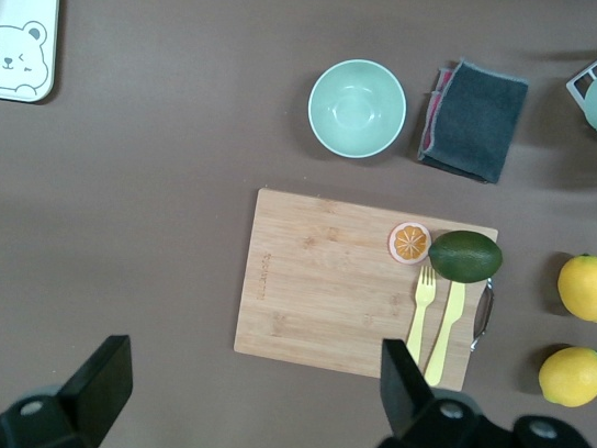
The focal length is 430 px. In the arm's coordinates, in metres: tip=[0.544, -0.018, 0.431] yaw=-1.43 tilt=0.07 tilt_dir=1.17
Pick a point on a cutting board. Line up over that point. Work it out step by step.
Cutting board: pixel (340, 280)
Spot straight below the gripper: (296, 213)
Gap right in the picture: about 0.059 m
Gap up in the picture: about -0.093 m
Picture right, in the arm's axes = (cos(yaw), sin(yaw)) = (cos(-1.43), sin(-1.43)) = (0.140, -0.990)
Picture up, in the arm's axes = (-sin(yaw), cos(yaw)) = (0.990, 0.140)
Move = gap right * picture right + gap up * picture up = 0.059 * (0.140, -0.990) + (-0.093) * (0.990, 0.140) = (-0.084, -0.071) m
Goal = tip + move = (0.544, -0.018) + (-0.084, -0.071) = (0.460, -0.089) m
Length of the move = sqrt((-0.084)^2 + (-0.071)^2) = 0.110 m
Lined up already (within 0.02 m)? 0.110 >= 0.02, so no
